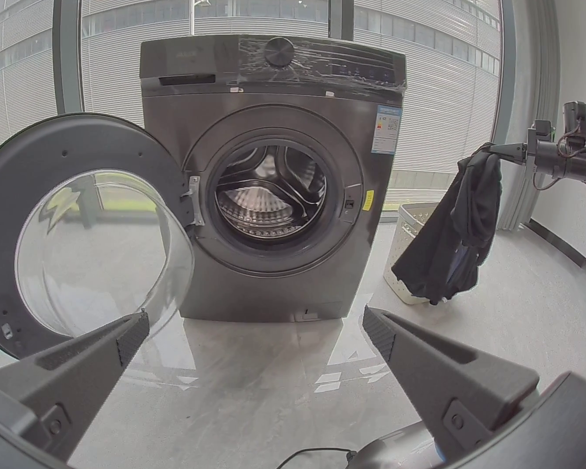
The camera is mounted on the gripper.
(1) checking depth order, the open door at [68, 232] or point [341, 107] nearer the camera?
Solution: open door at [68, 232]
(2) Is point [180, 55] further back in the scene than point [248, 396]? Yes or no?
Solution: no
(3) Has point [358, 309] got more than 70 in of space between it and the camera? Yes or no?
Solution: no
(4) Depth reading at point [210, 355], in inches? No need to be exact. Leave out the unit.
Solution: 25
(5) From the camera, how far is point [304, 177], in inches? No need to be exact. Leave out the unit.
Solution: 32
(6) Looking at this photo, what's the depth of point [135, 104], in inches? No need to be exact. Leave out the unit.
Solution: 35
